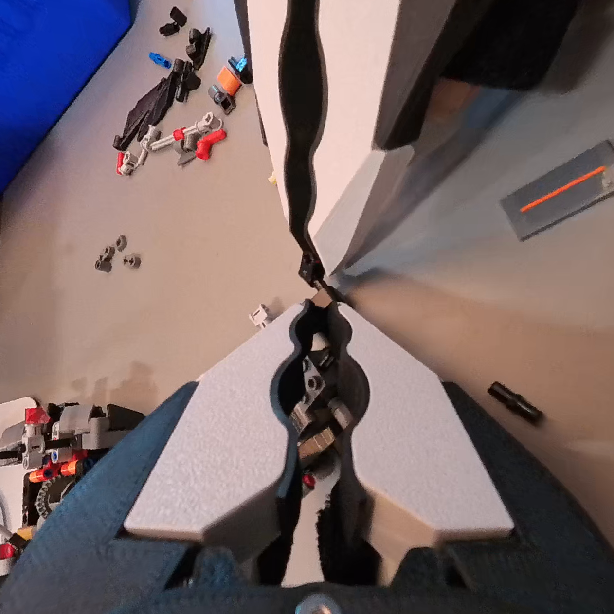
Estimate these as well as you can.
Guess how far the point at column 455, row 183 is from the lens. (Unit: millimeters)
About 148 millimeters.
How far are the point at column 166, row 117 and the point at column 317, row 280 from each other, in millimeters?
About 189 millimeters.
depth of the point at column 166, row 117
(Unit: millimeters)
About 277 millimeters.
